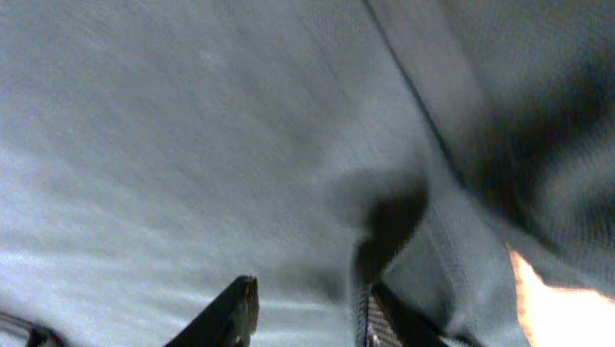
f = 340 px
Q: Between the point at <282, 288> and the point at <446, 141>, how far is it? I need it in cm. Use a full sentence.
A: The real-world distance between the point at <446, 141> and the point at <282, 288> is approximately 9.8 centimetres.
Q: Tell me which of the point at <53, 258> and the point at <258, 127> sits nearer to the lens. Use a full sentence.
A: Of the point at <53, 258> and the point at <258, 127>, the one in front from the camera's view is the point at <258, 127>.
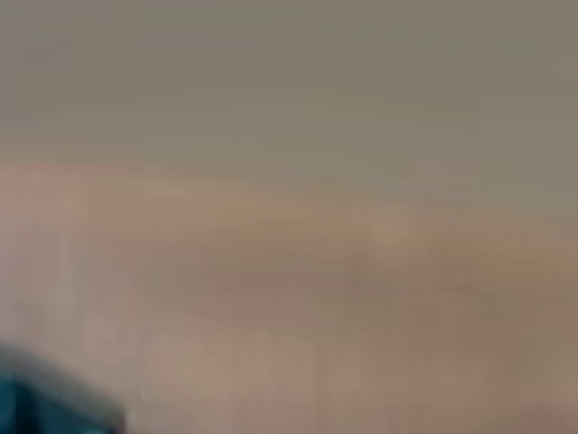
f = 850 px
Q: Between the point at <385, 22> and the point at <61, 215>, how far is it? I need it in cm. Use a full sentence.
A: The real-world distance between the point at <61, 215> and the point at <385, 22> is approximately 25.0 centimetres.
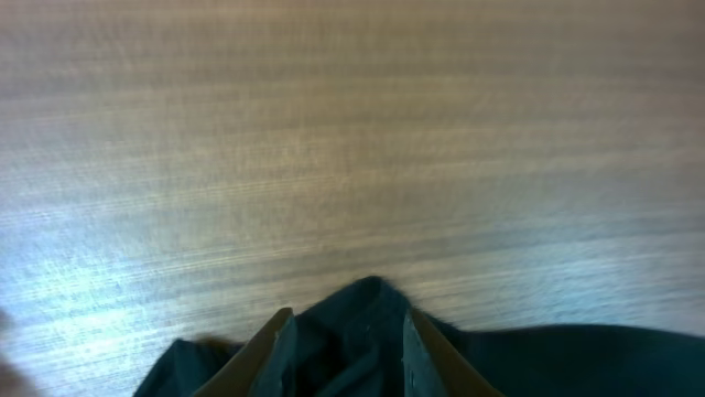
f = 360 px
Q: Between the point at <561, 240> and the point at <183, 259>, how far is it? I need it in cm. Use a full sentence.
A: The real-world distance between the point at <183, 259> and the point at <561, 240> is approximately 24.6 centimetres.
